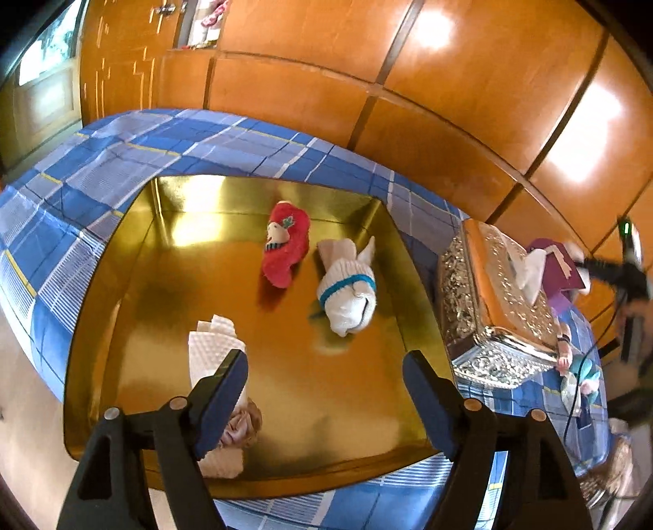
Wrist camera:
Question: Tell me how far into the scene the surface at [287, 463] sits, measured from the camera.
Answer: 14.8 cm

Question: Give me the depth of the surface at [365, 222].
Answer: 31.2 cm

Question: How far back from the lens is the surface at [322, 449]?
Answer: 16.2 cm

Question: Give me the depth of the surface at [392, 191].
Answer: 41.9 cm

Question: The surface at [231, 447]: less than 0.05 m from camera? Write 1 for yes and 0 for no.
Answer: 0

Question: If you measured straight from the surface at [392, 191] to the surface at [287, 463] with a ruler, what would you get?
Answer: 43.1 cm

